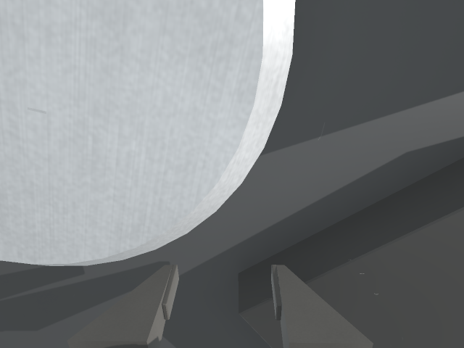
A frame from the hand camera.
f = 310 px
**Question:** How much should the end effector move right or left, up or down, and forward or back to get to the can at (130, 119)?
**Answer:** left by 0.006 metres; up by 0.103 metres; back by 0.083 metres

**Question:** Would a 0.013 metres advance of the TCP along its approach vector fall short of the spot at pixel (307, 48)? (yes/no)
**Answer:** yes

**Question:** what in-plane offset gets the end effector aligned with the spot at pixel (274, 210) in the wrist cam view
**Answer:** right by 0.027 metres; up by 0.019 metres

**Question:** Find: distance between gripper tips and the spot at pixel (454, 40).
**Answer:** approx. 0.148 metres

**Question:** What is the two-direction offset between the gripper axis and the spot at pixel (307, 48)?
**Answer:** right by 0.036 metres; up by 0.103 metres

